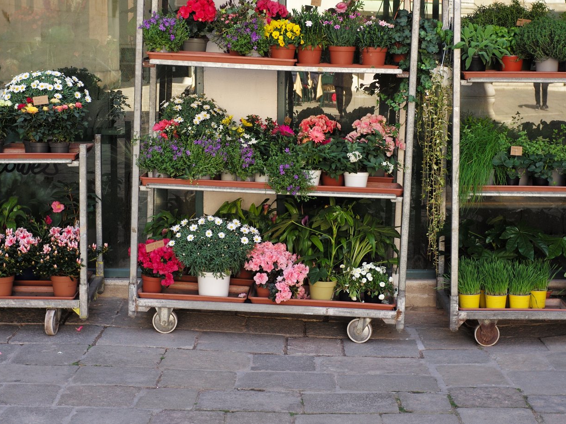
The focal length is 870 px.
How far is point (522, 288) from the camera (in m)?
5.242
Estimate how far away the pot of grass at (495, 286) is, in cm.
524.2
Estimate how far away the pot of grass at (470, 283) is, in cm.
527.0
